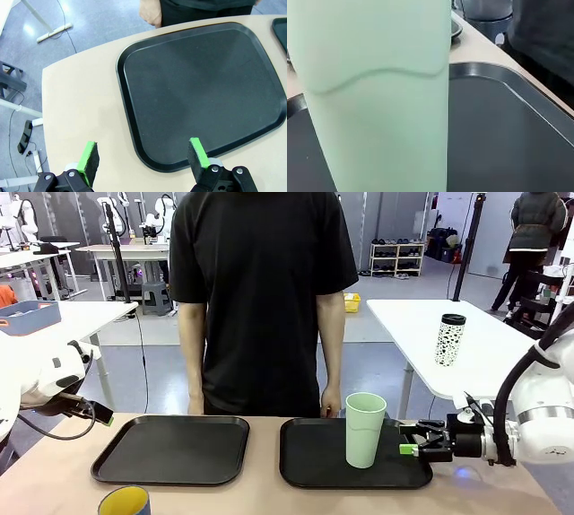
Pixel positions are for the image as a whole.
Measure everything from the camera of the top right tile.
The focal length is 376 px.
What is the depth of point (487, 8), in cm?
209.2
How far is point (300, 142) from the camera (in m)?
0.330
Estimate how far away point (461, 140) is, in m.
0.315
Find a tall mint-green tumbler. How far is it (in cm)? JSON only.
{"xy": [380, 82], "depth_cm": 16.0}
